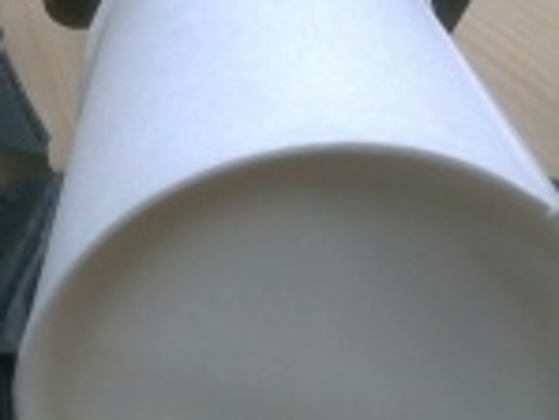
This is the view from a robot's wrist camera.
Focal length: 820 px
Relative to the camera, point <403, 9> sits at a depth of 4 in.
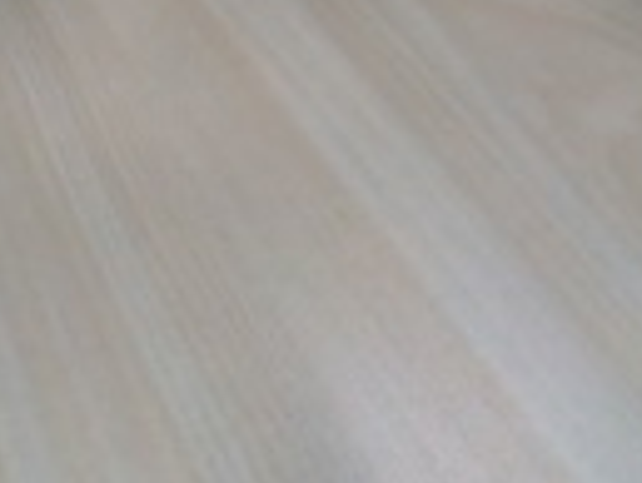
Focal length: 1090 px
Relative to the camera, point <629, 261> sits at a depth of 8 in.
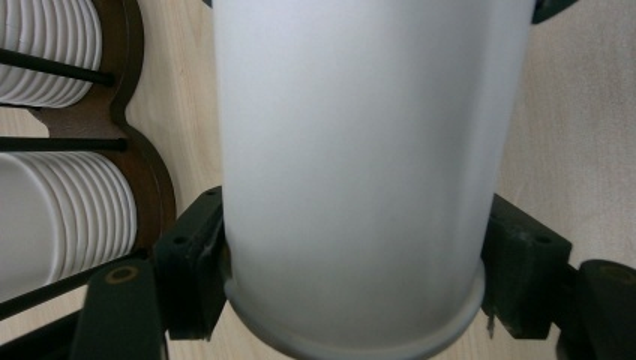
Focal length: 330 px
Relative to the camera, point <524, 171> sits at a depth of 5 in.
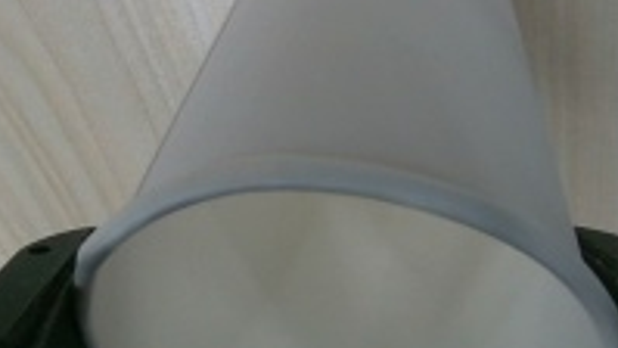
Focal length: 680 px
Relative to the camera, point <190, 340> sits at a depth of 4 in.
